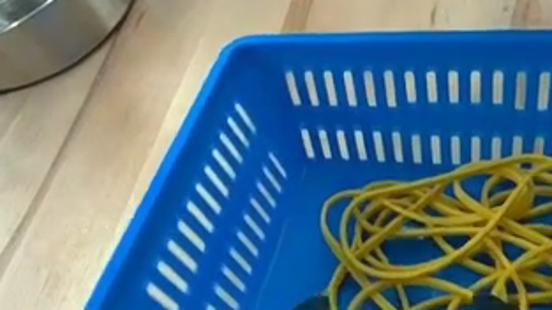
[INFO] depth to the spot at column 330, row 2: 298 mm
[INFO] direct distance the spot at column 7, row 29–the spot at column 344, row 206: 201 mm
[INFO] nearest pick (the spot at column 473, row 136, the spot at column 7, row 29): the spot at column 473, row 136
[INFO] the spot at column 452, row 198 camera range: 189 mm
